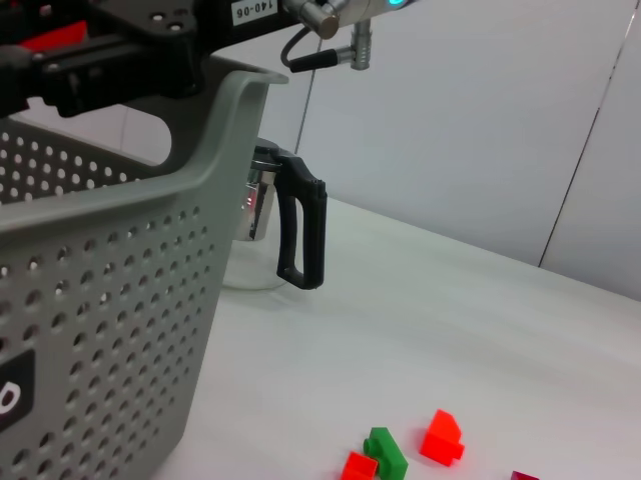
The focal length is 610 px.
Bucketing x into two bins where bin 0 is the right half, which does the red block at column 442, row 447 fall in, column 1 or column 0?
Column 0

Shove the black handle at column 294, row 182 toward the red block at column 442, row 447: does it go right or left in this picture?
Right

